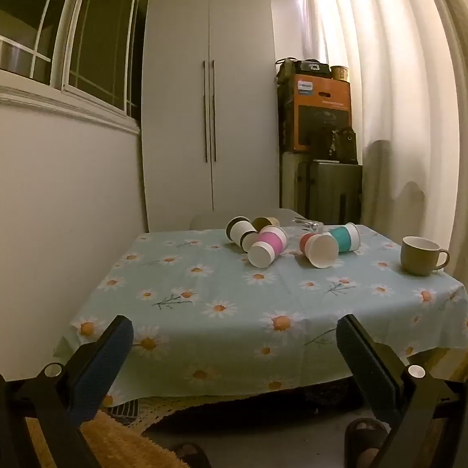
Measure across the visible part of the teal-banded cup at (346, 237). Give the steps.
True span ≈ 7.1 cm
Edges: (340, 225), (353, 251)
Span in pixels = √((353 − 340)² + (251 − 225)²) = 29 px
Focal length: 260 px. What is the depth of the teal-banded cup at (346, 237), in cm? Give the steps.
Distance = focal length × true span / span in pixels = 260 × 7.1 / 29 = 63.7 cm
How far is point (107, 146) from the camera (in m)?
1.120
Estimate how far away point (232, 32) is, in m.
1.412
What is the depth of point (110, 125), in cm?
112.6
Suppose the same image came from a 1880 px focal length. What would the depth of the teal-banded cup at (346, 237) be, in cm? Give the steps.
Distance = focal length × true span / span in pixels = 1880 × 7.1 / 29 = 460.3 cm
